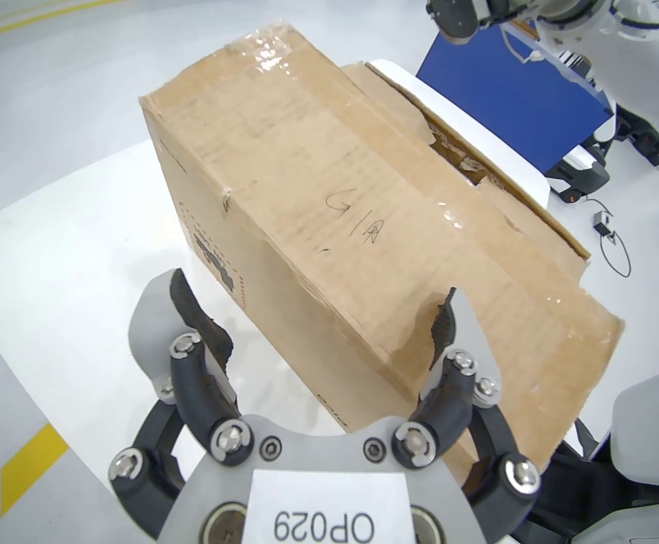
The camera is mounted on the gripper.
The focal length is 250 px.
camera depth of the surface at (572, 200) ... 1944 millimetres
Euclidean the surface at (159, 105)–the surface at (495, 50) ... 1109 millimetres
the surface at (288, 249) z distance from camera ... 125 millimetres
